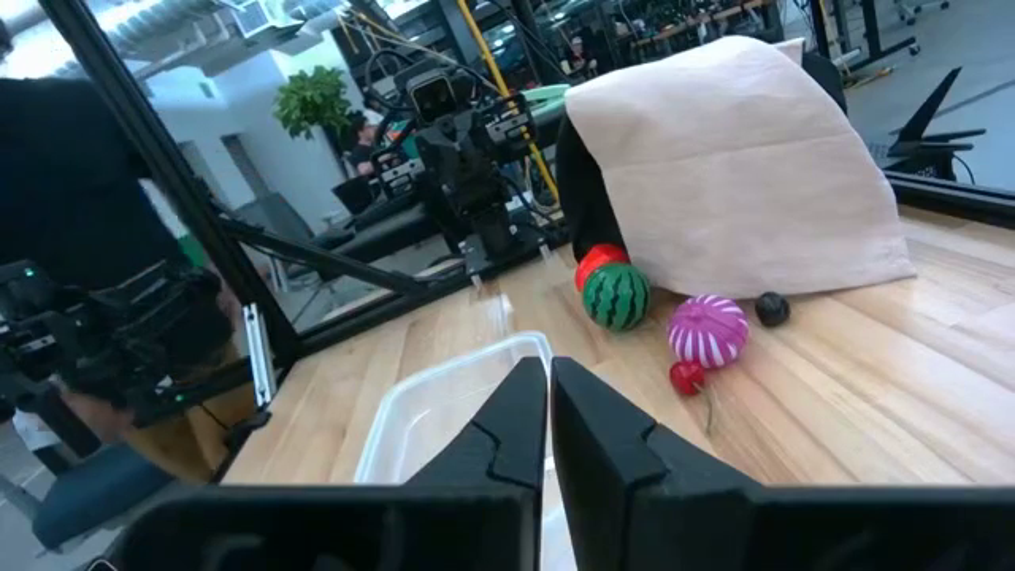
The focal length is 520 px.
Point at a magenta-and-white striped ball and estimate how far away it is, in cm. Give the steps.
Pixel: (709, 319)
Endpoints: (672, 320), (743, 341)
Size in the image = sqrt((743 - 672)**2 + (341 - 320)**2) = 74 px
Real size ~ 5.1 cm
Depth = focal length * real size / size in the image = 520 * 5.1 / 74 = 35.8 cm
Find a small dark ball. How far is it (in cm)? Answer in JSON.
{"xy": [769, 306], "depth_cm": 39.1}
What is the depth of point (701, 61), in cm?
40.5
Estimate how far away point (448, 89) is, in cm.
58.2
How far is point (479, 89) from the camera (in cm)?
65.8
